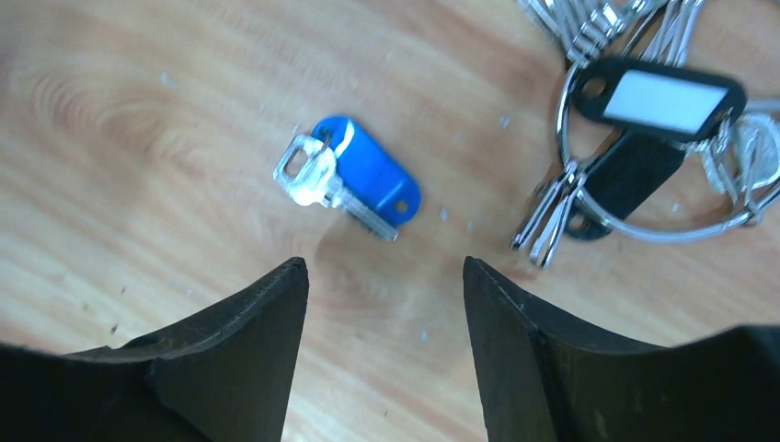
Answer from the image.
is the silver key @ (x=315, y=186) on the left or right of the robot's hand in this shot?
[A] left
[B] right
A
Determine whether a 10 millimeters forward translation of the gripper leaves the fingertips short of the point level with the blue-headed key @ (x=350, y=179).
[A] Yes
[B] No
A
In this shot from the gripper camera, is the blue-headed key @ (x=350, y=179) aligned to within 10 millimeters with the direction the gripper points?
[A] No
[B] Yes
A
